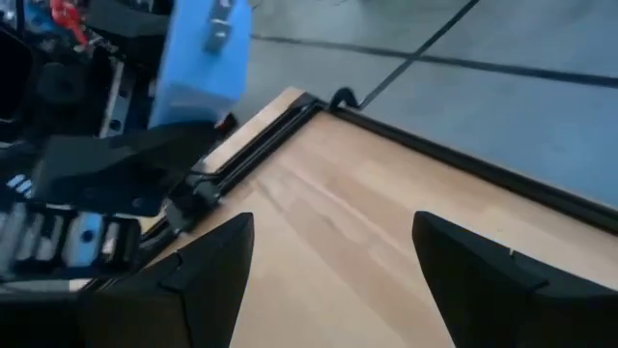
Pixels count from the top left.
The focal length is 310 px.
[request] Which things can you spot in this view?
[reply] I can see two dark gripper fingers, a wooden tabletop with black edging, black and blue equipment, and a grey floor with dark lines.
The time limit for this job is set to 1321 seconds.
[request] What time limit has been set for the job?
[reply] The time limit is 1321 seconds.
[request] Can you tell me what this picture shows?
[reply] A gripper's dark fingers reach over a light wooden tabletop with black edging, with blurry black and blue equipment on the left and a grey floor beyond.
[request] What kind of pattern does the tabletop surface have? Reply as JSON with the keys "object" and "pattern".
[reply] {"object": "tabletop", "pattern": "wood grain"}
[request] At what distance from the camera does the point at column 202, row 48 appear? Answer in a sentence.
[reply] Relative to the camera, the point at column 202, row 48 sits at a depth of 11.3 centimeters.
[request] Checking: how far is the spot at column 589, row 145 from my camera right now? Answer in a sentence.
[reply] Relative to the camera, the spot at column 589, row 145 sits at a depth of 128.2 centimeters.
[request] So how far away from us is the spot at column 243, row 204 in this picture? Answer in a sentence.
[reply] From the look of it, the spot at column 243, row 204 is 65.4 centimeters from the camera.
